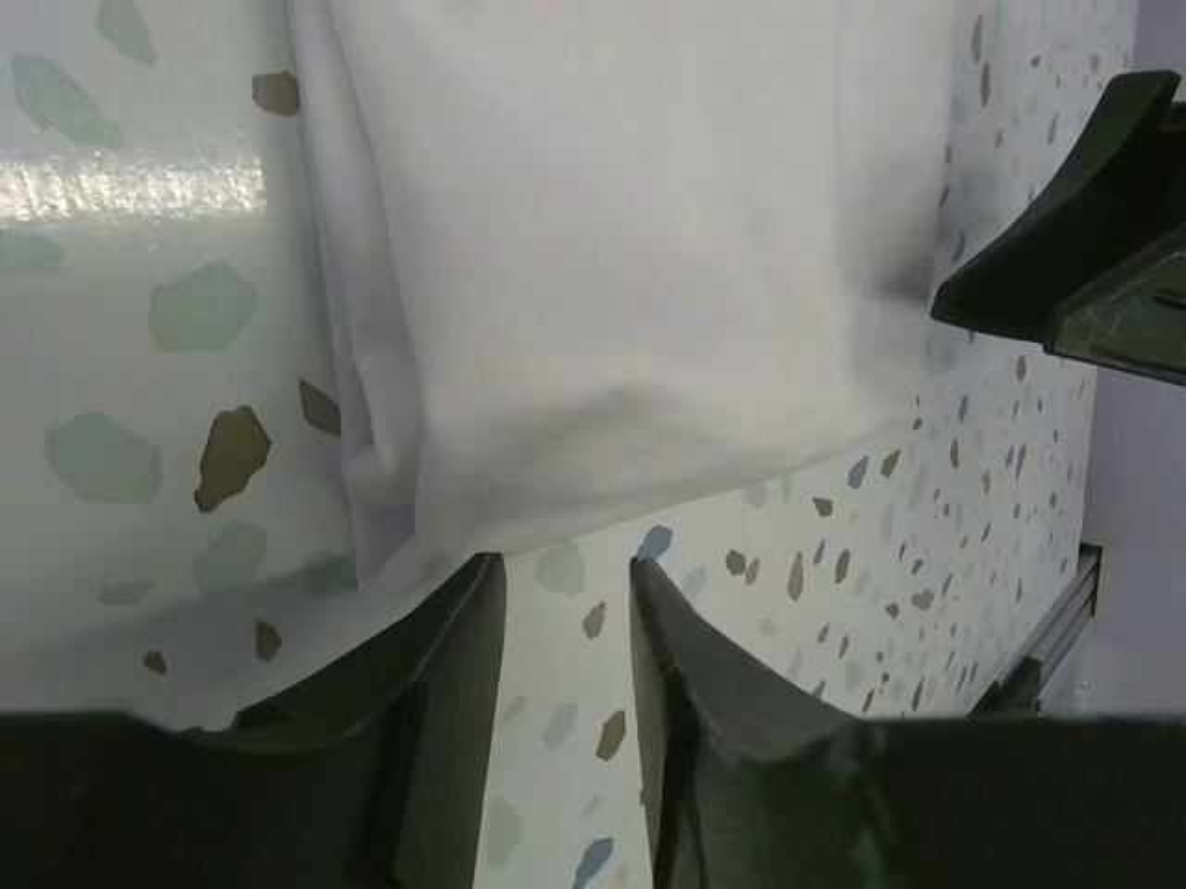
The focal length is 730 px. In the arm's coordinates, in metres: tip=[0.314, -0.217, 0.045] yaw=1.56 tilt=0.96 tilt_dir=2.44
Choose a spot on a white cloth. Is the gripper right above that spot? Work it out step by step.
White cloth: pixel (627, 230)
Going straight down, the gripper lands at: (503, 546)
Gap right in the image ≈ 0.031 m
Gap up in the image ≈ 0.072 m
Image right, in the arm's axes = (cos(yaw), sin(yaw)) = (cos(1.56), sin(1.56)) = (0.011, 1.000)
Image up, in the arm's axes = (-sin(yaw), cos(yaw)) = (-1.000, 0.011)
Move = gap right × image right + gap up × image up = 0.031 × (0.011, 1.000) + 0.072 × (-1.000, 0.011) = (-0.072, 0.032) m
New position = tip + move = (0.314, -0.217) + (-0.072, 0.032) = (0.242, -0.185) m
Distance to move = √((-0.072)² + 0.032²) = 0.079 m
Lined up (within 0.02 m)? 0.079 ≥ 0.02, so no
